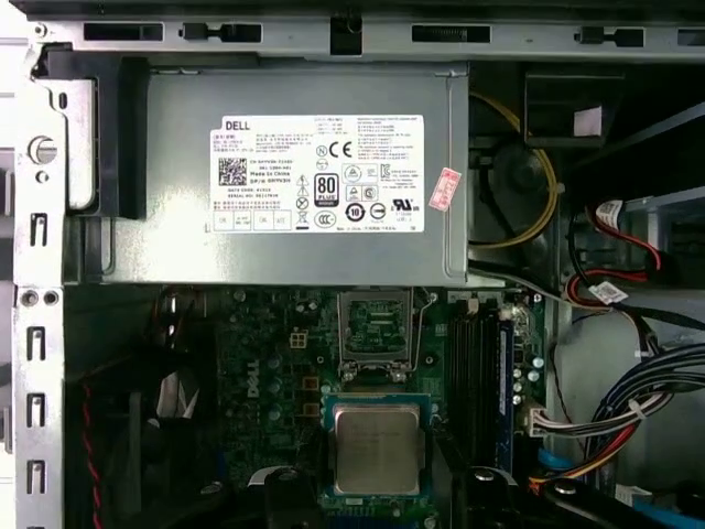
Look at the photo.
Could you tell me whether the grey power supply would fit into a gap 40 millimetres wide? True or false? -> false
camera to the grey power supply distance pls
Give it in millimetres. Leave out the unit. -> 158
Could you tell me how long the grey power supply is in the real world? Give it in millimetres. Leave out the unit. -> 116
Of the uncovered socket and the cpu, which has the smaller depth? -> cpu
